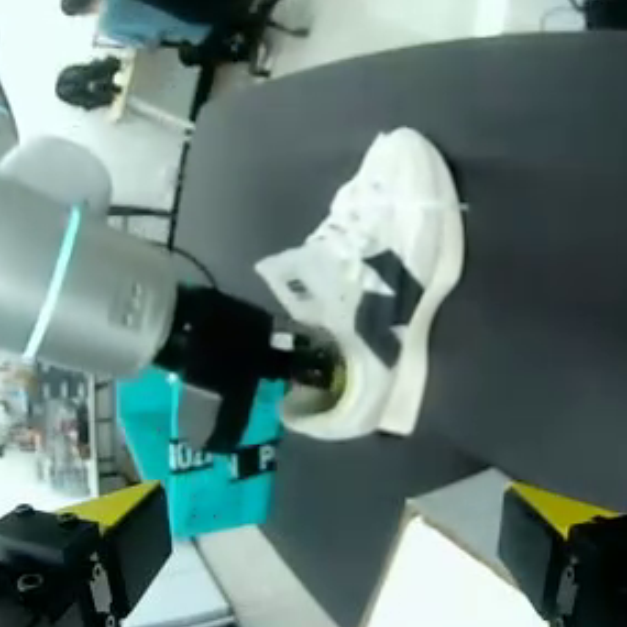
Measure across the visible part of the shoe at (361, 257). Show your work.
Physical size ≈ 28.4 cm
Edges: (308, 435), (401, 127)
Size in the image = √((401 − 308)² + (435 − 127)²) = 322 px
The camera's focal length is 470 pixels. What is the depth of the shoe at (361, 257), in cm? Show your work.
Distance from the camera = focal length × physical size / size in the image = 470 × 28.4 / 322 = 41.5 cm
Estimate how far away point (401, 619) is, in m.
0.301
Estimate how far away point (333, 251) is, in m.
0.381
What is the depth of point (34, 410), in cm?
294.6
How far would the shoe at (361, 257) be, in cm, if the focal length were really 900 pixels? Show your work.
Distance from the camera = focal length × physical size / size in the image = 900 × 28.4 / 322 = 79.4 cm
